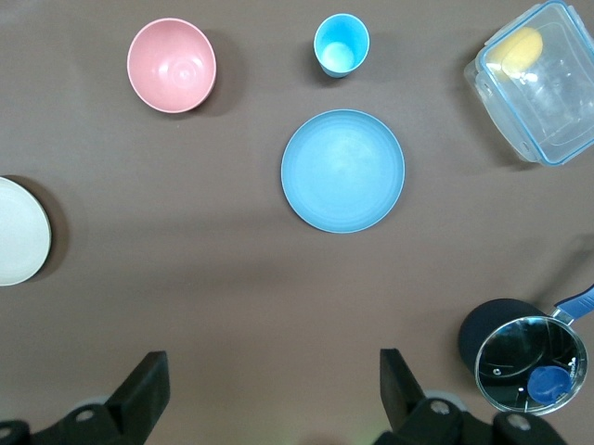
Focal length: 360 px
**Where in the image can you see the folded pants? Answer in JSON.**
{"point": null}

**Estimate the camera's range to the surface at x=554, y=380. (Unit: cm) Answer in JSON.**
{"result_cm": 51.4}

